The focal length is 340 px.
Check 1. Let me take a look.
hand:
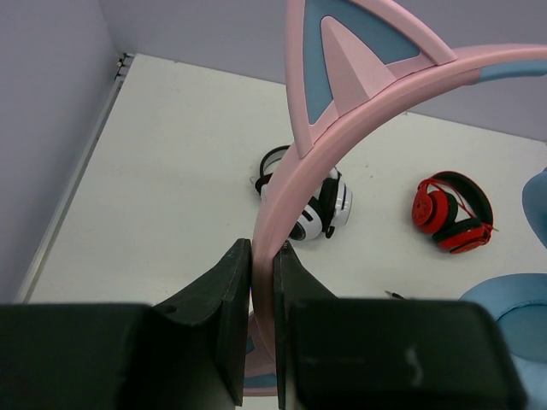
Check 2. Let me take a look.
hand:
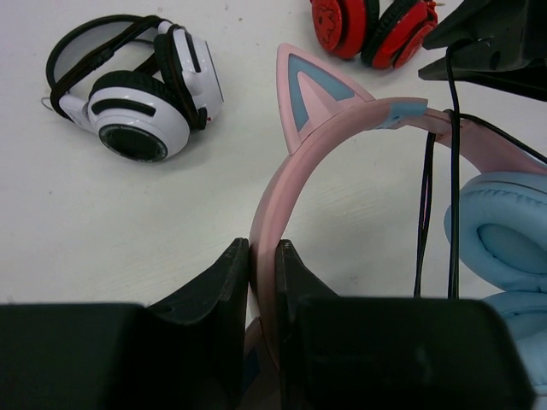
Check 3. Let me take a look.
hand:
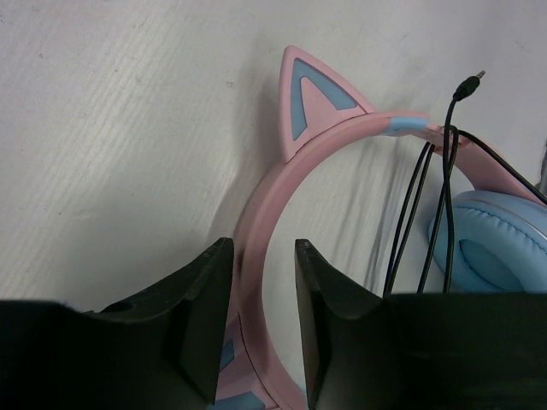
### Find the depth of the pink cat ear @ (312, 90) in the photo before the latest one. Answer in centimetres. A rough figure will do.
The camera sees the pink cat ear @ (312, 90) in the photo before the latest one at a depth of 15cm.

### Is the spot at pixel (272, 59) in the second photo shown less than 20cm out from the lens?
No.

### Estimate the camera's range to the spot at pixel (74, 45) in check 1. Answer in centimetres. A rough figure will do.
The distance between the camera and the spot at pixel (74, 45) in check 1 comes out to 59cm.

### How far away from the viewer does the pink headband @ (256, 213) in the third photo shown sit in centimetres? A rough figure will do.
The pink headband @ (256, 213) in the third photo shown sits 15cm from the camera.

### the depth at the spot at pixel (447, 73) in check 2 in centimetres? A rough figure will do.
Measured from the camera, the spot at pixel (447, 73) in check 2 is 19cm away.

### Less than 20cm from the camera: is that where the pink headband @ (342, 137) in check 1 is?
Yes.

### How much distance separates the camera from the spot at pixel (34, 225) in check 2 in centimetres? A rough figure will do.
Measured from the camera, the spot at pixel (34, 225) in check 2 is 35cm away.

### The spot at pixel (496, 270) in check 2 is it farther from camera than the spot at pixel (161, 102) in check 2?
No.

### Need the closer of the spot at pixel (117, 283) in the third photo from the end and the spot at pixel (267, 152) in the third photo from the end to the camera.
Between the spot at pixel (117, 283) in the third photo from the end and the spot at pixel (267, 152) in the third photo from the end, the one more in the foreground is the spot at pixel (117, 283) in the third photo from the end.

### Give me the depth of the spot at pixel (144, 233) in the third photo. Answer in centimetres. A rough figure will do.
Looking through the camera, the spot at pixel (144, 233) in the third photo is about 15cm away.

